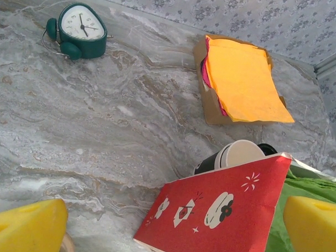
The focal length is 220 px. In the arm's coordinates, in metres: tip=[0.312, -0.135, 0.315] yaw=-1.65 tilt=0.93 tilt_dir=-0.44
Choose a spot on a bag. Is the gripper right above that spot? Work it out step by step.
Bag: pixel (224, 211)
Going straight down, the gripper lands at: (95, 216)
Error right in the picture ≈ 0.093 m
Error up in the picture ≈ 0.003 m
Picture right, in the arm's axes = (cos(yaw), sin(yaw)) = (cos(-1.65), sin(-1.65)) = (-0.079, -0.997)
Picture up, in the arm's axes = (-sin(yaw), cos(yaw)) = (0.997, -0.079)
Move = error right × picture right + error up × picture up = 0.093 × (-0.079, -0.997) + 0.003 × (0.997, -0.079) = (-0.004, -0.093) m
New position = tip + move = (0.312, -0.135) + (-0.004, -0.093) = (0.308, -0.228) m
Length of the move = √((-0.004)² + (-0.093)²) = 0.093 m
Lined up (within 0.02 m)? 0.093 ≥ 0.02, so no
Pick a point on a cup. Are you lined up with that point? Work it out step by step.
Cup: pixel (237, 155)
Going straight down, the gripper lands at: (95, 216)
Error right in the picture ≈ 0.192 m
Error up in the picture ≈ 0.092 m
Picture right, in the arm's axes = (cos(yaw), sin(yaw)) = (cos(-1.65), sin(-1.65)) = (-0.079, -0.997)
Picture up, in the arm's axes = (-sin(yaw), cos(yaw)) = (0.997, -0.079)
Move = error right × picture right + error up × picture up = 0.192 × (-0.079, -0.997) + 0.092 × (0.997, -0.079) = (0.077, -0.199) m
New position = tip + move = (0.312, -0.135) + (0.077, -0.199) = (0.389, -0.334) m
Length of the move = √(0.077² + (-0.199)²) = 0.213 m
Lined up (within 0.02 m)? 0.213 ≥ 0.02, so no
